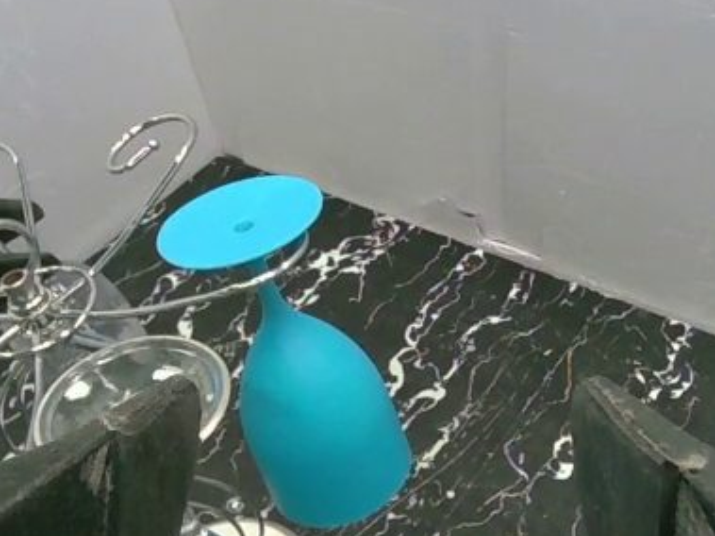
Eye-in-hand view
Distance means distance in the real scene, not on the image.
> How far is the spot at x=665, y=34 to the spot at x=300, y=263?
424 mm
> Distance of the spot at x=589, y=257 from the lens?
765 mm
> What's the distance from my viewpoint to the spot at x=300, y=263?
858 mm
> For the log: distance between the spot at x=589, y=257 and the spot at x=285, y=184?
453 mm
